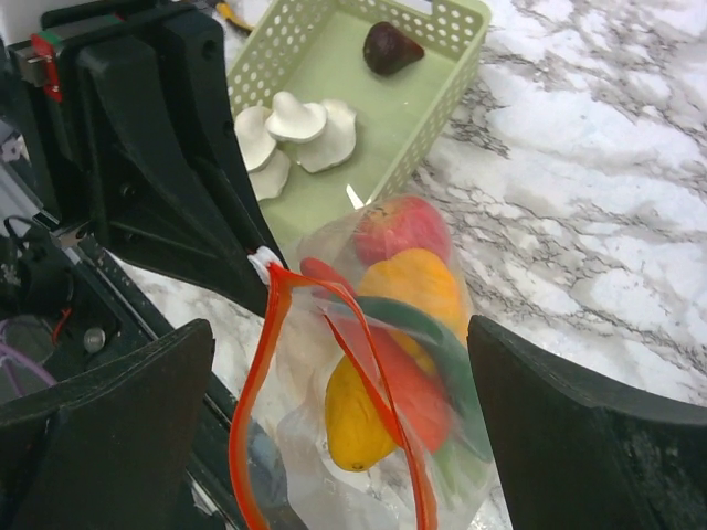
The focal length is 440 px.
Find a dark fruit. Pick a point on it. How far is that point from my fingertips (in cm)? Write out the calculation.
Where the fingertips would meet: pixel (338, 324), depth: about 14.9 cm
Dark fruit: pixel (391, 50), depth: about 44.5 cm
Ahead = object depth - fingertip depth = 44.5 - 14.9 = 29.6 cm
Right of the fingertips: about 4.2 cm
Down from the fingertips: about -24.4 cm
Total distance = sqrt(ahead^2 + right^2 + down^2) = sqrt(29.6^2 + 4.2^2 + (-24.4)^2) = 38.6 cm
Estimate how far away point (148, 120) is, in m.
0.149
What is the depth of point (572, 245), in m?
0.409
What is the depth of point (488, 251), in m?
0.427
